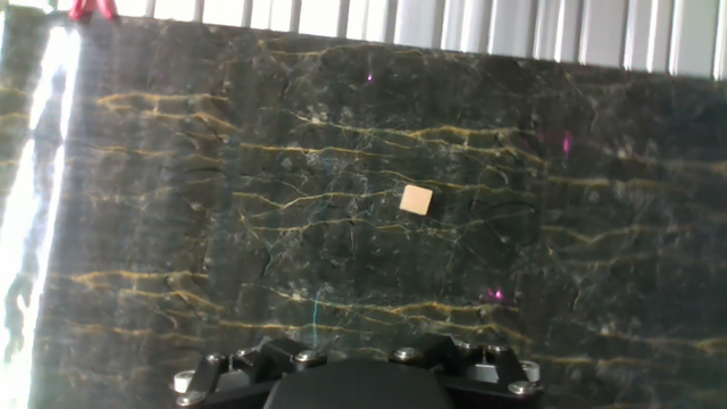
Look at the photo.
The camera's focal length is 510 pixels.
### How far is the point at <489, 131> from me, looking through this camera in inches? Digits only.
16.9

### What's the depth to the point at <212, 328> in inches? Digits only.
16.5

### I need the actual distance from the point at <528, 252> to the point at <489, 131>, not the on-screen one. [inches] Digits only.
4.2

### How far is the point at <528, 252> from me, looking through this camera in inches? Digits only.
16.8

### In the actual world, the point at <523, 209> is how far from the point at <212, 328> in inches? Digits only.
10.8

